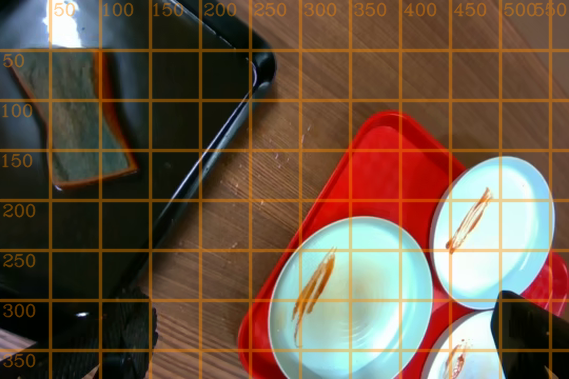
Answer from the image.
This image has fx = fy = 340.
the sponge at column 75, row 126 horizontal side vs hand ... Left.
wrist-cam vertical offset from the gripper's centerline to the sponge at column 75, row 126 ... Up by 0.4 inches.
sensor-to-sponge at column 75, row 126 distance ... 9.2 inches.
